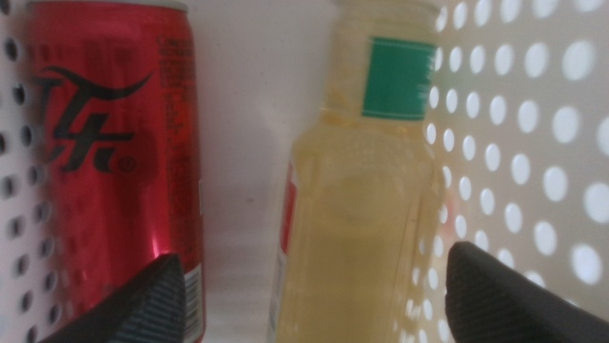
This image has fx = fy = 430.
Where in the image can you see a red soda can?
column 114, row 152
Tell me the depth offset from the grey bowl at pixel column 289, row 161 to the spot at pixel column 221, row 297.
I don't see a grey bowl.
